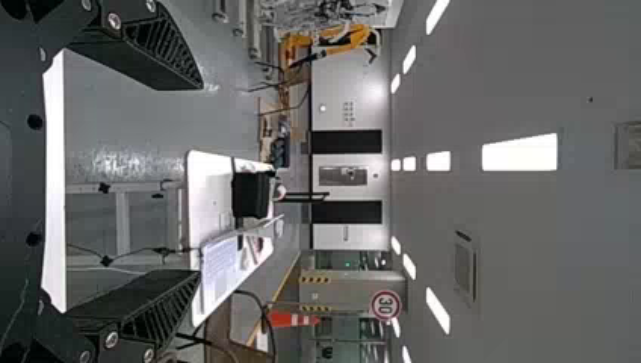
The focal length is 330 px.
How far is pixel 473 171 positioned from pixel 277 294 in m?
4.09

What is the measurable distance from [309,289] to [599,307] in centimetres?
661.7

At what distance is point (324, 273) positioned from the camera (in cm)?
835.5

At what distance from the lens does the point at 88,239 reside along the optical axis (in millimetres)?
1528

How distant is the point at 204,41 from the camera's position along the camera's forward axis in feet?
9.26

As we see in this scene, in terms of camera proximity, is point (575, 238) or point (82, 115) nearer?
point (82, 115)

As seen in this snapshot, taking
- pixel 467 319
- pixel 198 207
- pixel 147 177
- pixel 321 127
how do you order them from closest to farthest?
pixel 198 207 < pixel 147 177 < pixel 467 319 < pixel 321 127

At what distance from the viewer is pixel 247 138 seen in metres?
4.08

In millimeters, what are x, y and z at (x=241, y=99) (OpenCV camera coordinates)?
(-931, -949, 3816)

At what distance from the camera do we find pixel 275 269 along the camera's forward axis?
5.99m

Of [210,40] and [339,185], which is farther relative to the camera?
[339,185]

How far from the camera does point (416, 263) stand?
682.5cm

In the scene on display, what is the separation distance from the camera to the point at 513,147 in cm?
289.6

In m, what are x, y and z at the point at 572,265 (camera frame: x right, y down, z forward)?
(1.677, 0.569, 2.163)

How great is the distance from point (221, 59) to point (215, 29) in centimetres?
28.2

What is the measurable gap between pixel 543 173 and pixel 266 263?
13.692 feet

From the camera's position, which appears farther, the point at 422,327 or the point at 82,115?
the point at 422,327

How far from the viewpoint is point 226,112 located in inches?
132.15

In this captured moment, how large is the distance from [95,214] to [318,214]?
29.923ft

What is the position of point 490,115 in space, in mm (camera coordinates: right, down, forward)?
(1776, -678, 3409)

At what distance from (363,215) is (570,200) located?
329.68 inches

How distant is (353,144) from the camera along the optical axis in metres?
10.42

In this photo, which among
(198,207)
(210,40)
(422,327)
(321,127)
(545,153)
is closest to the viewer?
(198,207)
